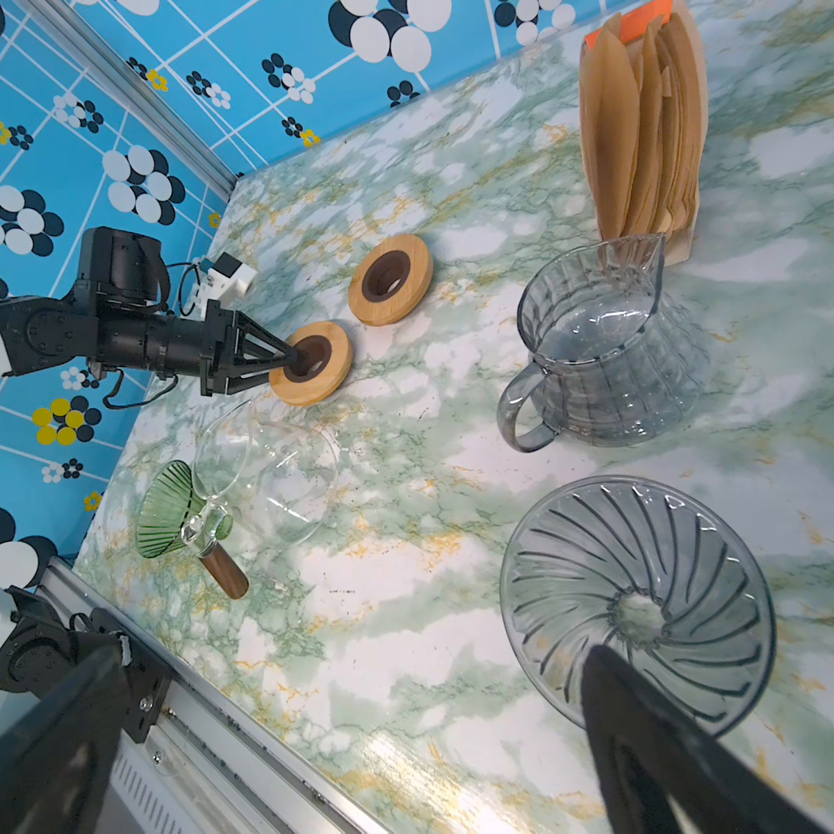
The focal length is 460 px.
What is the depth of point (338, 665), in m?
0.38
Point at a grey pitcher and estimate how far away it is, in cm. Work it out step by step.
Pixel: (612, 380)
Endpoints: (569, 251), (617, 445)
Size in the image = √((617 - 569)² + (445 - 251)²) = 200 px
Physical size ≈ 11.9 cm
Depth = focal length · physical size / size in the image = 460 · 11.9 / 200 = 27.4 cm
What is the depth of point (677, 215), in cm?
31.5
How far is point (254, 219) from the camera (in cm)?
79.6
